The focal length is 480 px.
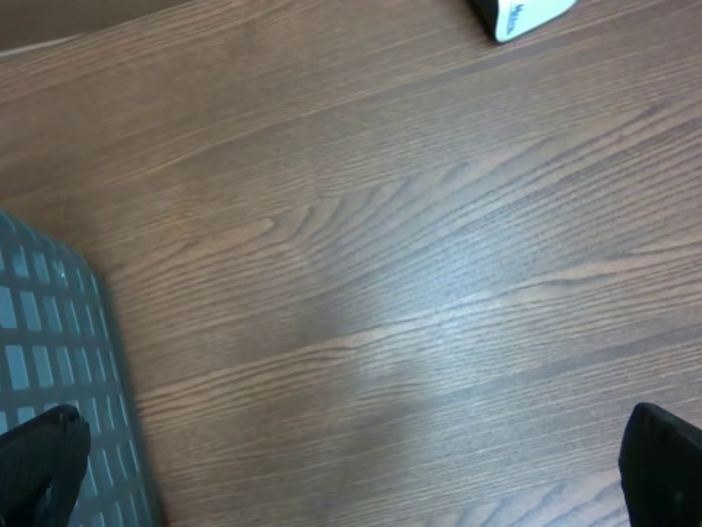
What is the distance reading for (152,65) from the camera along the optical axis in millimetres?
477

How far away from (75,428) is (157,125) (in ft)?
1.446

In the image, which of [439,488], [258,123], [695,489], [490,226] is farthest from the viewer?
[258,123]

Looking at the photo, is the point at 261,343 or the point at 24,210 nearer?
the point at 261,343

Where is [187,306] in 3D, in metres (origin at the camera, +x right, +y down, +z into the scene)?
(-0.149, 0.040, 0.431)

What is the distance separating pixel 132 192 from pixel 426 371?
12.70 inches

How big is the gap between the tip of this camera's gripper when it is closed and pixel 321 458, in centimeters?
33.4

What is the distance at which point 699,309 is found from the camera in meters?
0.400

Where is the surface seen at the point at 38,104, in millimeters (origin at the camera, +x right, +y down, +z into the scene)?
(-323, -164, 479)

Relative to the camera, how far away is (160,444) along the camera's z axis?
1.348 feet

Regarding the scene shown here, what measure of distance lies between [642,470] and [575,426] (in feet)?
1.149

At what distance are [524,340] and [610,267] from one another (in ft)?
0.321

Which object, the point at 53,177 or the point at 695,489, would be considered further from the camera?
the point at 53,177

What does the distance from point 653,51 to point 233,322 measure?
45.8 centimetres

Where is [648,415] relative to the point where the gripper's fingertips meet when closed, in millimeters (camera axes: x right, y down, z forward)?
(55, -8, -12)

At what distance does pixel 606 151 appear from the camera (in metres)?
0.428

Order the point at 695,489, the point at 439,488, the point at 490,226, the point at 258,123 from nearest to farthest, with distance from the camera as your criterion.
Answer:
the point at 695,489 → the point at 439,488 → the point at 490,226 → the point at 258,123

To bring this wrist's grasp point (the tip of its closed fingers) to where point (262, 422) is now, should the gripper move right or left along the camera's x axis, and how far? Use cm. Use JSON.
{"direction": "left", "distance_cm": 7.4}

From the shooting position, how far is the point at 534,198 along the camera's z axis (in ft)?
1.396

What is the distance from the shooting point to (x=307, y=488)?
1.305ft

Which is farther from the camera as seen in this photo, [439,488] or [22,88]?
[22,88]

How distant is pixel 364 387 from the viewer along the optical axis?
1.340 ft

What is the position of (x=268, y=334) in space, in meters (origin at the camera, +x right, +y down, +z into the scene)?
(-0.074, 0.063, 0.422)

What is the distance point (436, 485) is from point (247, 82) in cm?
40.6

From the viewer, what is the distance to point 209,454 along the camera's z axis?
0.408 metres

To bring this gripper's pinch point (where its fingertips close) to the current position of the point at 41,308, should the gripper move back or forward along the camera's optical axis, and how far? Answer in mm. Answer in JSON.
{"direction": "forward", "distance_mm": 211}

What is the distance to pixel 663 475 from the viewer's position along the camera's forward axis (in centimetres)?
7.7
